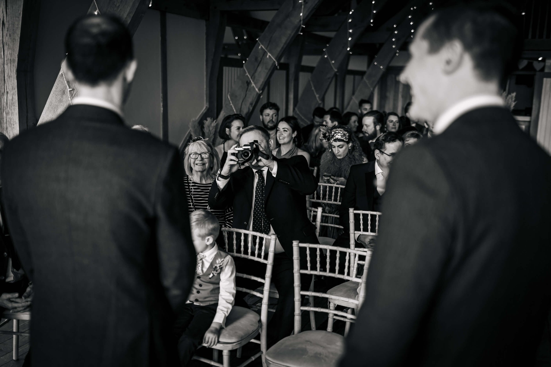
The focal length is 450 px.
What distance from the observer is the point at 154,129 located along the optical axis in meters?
5.18

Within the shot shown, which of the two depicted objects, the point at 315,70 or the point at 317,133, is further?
the point at 315,70

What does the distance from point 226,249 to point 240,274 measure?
0.71 ft

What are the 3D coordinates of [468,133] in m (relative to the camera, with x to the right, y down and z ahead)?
(0.32, -0.08, 0.75)

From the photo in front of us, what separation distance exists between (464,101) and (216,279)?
1622 mm

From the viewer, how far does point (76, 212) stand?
3.33 ft

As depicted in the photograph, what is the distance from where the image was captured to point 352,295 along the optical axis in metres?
2.35

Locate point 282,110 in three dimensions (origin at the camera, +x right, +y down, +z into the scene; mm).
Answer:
(135, -1428, 8758)

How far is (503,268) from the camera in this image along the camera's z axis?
76 cm

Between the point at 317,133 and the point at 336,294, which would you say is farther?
the point at 317,133

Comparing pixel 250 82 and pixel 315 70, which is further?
pixel 315 70

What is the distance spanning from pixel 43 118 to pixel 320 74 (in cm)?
517

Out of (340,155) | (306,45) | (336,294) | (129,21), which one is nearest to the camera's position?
(336,294)

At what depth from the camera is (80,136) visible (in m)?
1.01

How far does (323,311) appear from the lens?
6.79 ft

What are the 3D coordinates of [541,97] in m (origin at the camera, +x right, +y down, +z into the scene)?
(5.61, -1.81, 9.49)

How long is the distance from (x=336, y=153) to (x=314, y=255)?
1420 mm

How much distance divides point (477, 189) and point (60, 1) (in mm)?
4036

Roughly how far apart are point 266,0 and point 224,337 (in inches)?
188

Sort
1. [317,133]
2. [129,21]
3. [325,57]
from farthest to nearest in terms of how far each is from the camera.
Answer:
[325,57], [317,133], [129,21]

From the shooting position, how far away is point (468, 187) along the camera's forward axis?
721 millimetres

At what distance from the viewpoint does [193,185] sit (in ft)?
9.64

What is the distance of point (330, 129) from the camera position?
489 cm
